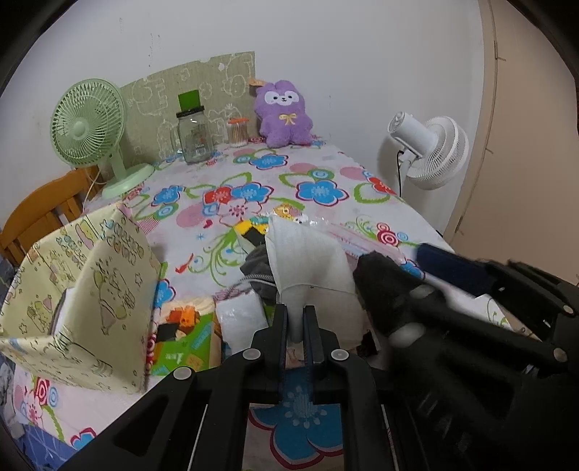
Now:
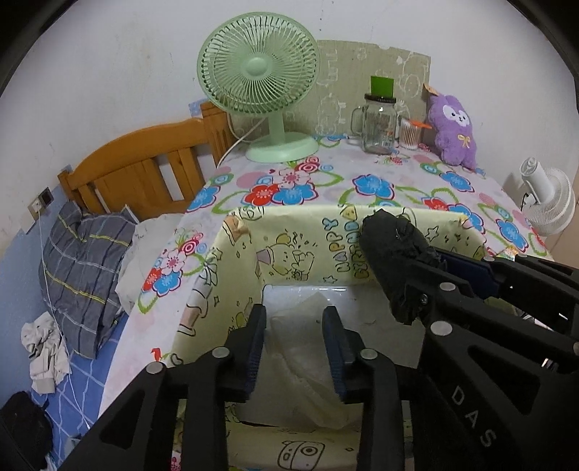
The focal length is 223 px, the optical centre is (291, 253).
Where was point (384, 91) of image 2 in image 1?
[190, 104]
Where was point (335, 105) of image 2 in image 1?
[170, 129]
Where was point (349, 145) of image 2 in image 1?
[180, 161]
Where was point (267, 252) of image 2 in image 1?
[52, 266]
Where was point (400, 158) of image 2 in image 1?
[217, 159]
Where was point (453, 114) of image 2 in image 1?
[275, 97]
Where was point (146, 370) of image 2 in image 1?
on the gripper
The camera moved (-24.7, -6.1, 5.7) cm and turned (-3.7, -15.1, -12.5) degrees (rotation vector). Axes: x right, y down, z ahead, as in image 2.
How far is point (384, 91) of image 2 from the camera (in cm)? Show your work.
In image 1: (190, 104)
Lens distortion: too large to triangulate
Depth by eye ≈ 35.0 cm
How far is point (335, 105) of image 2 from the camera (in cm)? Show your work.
In image 1: (170, 129)
Lens distortion: too large to triangulate
Depth by eye ≈ 49.7 cm
